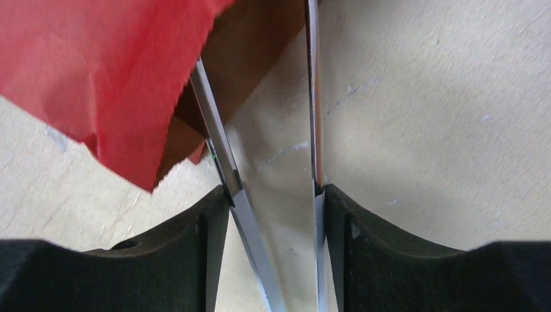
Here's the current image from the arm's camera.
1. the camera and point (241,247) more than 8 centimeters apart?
yes
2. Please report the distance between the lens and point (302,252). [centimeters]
approximately 16.3 centimeters
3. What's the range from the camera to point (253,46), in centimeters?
approximately 13.7 centimeters
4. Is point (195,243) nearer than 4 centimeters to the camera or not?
no
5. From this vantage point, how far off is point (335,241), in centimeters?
approximately 11.8 centimeters
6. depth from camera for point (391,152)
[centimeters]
approximately 14.1 centimeters
